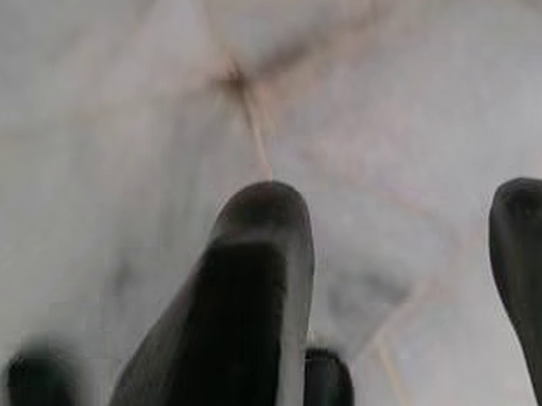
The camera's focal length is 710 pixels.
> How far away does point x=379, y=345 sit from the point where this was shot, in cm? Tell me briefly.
The estimated depth of point x=379, y=345 from the camera is 65.2 cm.
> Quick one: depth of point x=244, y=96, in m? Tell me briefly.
Along the camera's viewing axis, point x=244, y=96 is 0.696 m out.
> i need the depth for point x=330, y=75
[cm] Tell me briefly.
The range from the camera to point x=330, y=75 is 69.0 cm.
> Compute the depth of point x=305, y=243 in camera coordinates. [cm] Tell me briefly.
From the lens, point x=305, y=243 is about 9.0 cm away.
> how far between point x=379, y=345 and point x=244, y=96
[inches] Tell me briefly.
The 3D distance between point x=379, y=345 and point x=244, y=96 comes to 10.7 in.
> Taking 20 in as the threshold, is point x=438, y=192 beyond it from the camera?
Yes
